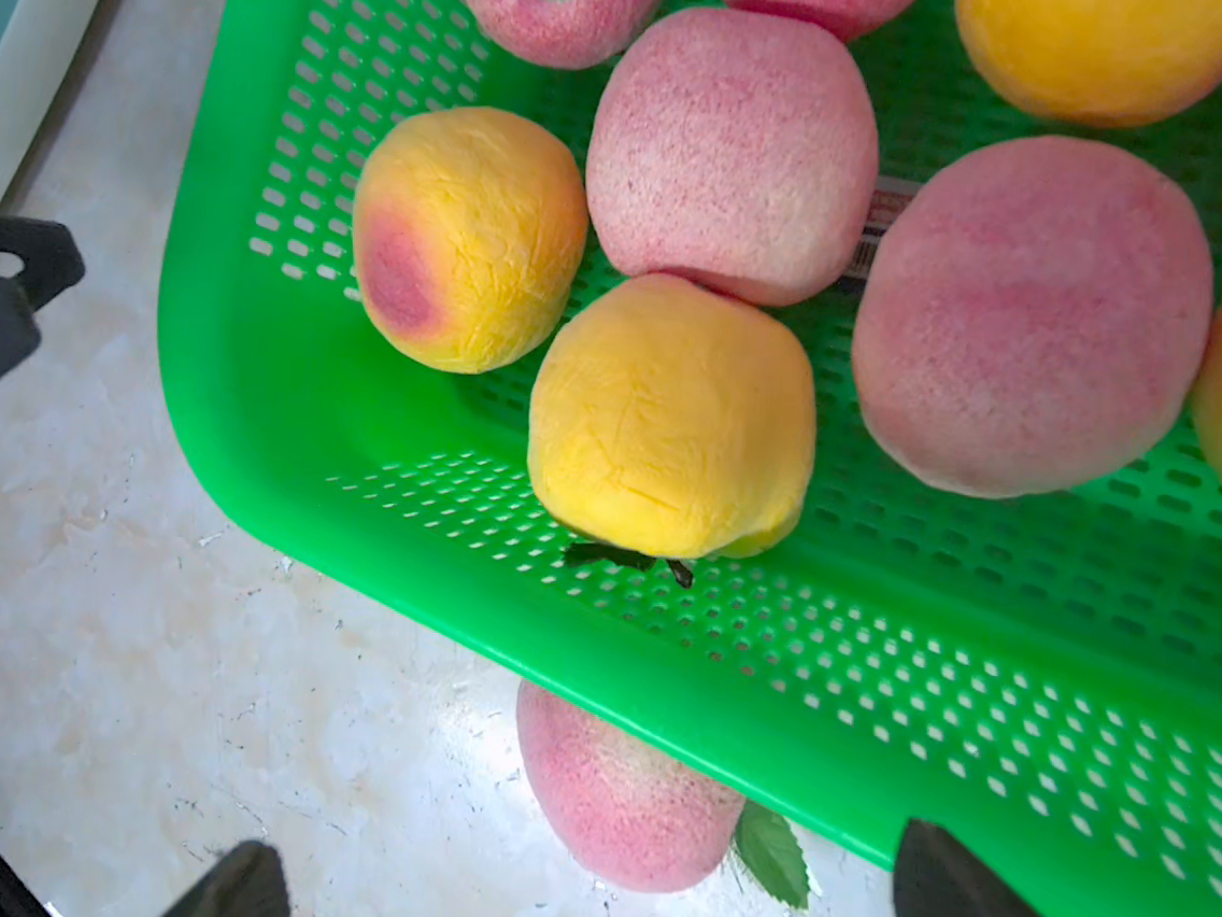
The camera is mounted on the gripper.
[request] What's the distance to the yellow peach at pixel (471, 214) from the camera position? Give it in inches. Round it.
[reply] 8in.
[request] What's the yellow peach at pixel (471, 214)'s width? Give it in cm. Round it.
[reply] 7cm.
